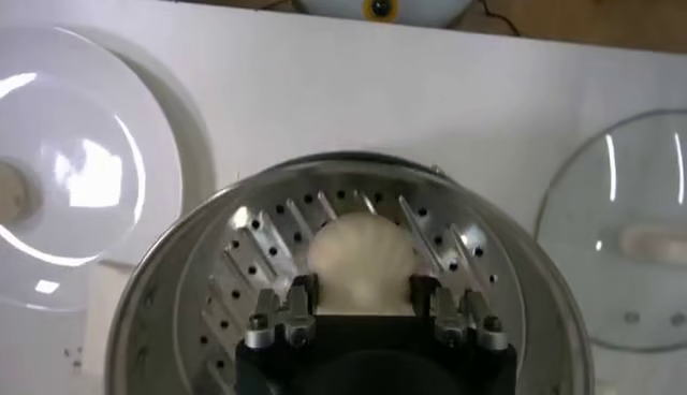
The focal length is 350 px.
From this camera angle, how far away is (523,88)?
388mm

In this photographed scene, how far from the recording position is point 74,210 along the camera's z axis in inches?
16.47

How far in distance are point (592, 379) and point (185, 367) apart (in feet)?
0.94

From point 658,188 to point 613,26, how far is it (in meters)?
0.97

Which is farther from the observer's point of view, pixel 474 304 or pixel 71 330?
pixel 71 330

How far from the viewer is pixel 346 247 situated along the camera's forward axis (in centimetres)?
22.6

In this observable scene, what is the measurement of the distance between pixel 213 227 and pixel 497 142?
0.32 m

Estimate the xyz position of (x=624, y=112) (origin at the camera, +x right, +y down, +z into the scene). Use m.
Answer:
(0.310, -0.097, 0.390)

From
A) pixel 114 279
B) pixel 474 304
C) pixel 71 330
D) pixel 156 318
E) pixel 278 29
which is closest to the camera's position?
pixel 474 304

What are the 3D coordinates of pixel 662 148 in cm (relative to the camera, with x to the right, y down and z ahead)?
(35.3, -5.6, 39.1)

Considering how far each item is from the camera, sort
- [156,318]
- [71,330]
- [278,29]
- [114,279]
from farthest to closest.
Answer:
[71,330]
[278,29]
[156,318]
[114,279]

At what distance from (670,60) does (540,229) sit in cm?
22.5

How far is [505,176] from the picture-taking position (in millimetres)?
402

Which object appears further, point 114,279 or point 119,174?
point 119,174

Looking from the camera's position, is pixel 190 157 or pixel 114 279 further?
pixel 190 157

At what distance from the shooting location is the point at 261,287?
27.8 centimetres

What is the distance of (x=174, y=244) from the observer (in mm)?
224

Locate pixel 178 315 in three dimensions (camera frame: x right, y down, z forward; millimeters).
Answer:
(-131, 90, 271)

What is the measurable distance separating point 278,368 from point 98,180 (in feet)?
1.30

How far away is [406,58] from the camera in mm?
385

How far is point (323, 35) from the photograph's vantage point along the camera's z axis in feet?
1.26

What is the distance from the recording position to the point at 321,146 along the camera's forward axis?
1.322 feet

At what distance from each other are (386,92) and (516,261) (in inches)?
8.93
